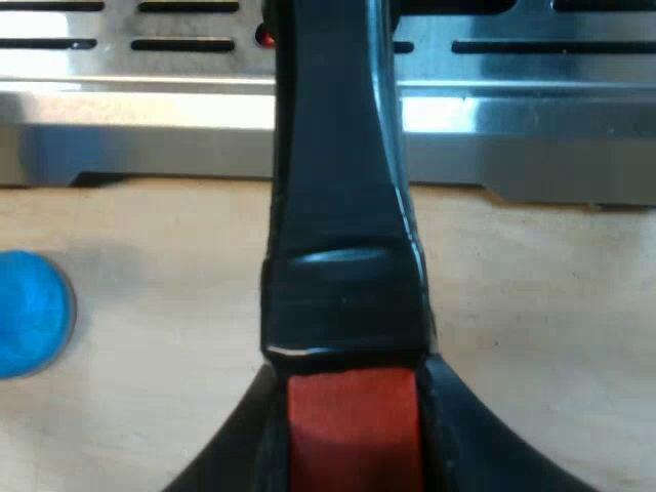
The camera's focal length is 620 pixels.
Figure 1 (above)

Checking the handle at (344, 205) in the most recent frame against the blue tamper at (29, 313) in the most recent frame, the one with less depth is the handle.
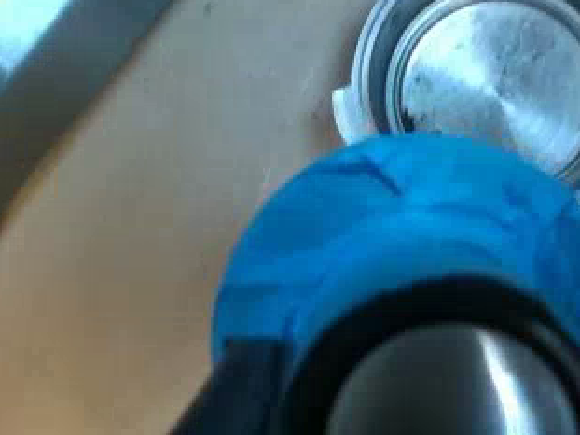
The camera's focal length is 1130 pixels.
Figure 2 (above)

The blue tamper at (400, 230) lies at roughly 120 millimetres from the camera.
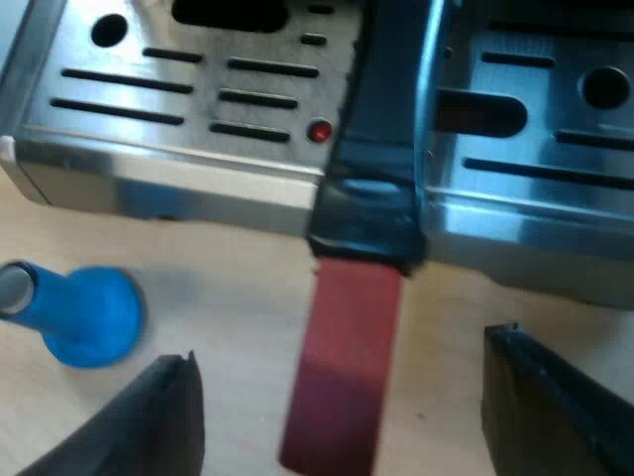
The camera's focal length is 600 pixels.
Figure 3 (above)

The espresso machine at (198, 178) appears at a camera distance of 262 millimetres.
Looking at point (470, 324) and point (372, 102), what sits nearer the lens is point (372, 102).
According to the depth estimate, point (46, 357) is 309 millimetres from the camera.
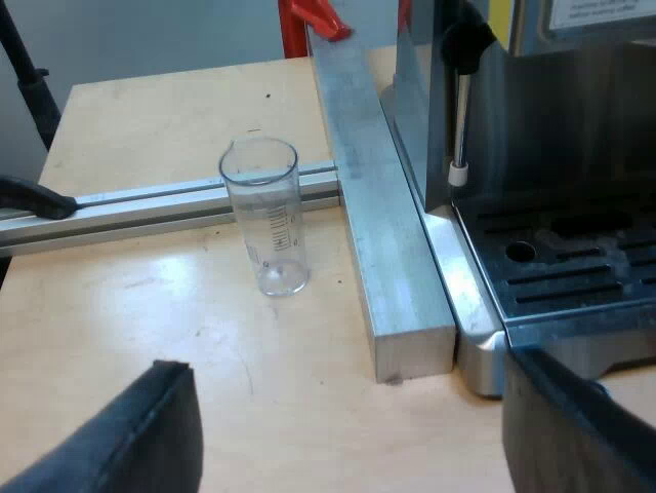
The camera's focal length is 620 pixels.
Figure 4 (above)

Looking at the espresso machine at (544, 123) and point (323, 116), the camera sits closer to the espresso machine at (544, 123).
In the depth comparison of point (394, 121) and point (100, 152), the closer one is point (394, 121).
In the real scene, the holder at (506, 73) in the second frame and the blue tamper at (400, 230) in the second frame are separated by 127 millimetres, point to point.
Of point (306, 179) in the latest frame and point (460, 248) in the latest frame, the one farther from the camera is point (306, 179) in the latest frame.
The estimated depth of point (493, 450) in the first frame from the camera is 76 millimetres.
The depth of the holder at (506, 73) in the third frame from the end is 238 millimetres.
